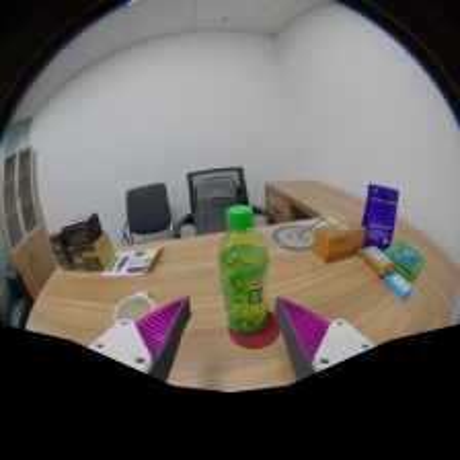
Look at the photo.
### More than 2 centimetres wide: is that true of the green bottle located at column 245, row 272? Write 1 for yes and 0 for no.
1

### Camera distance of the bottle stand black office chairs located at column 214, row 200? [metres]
1.157 metres

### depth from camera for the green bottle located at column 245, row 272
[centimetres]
19.3 centimetres

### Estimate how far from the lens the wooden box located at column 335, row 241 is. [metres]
0.375 metres

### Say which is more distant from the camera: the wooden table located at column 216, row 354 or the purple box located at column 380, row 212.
the purple box

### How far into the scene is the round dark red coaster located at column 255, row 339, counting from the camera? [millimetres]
244 millimetres

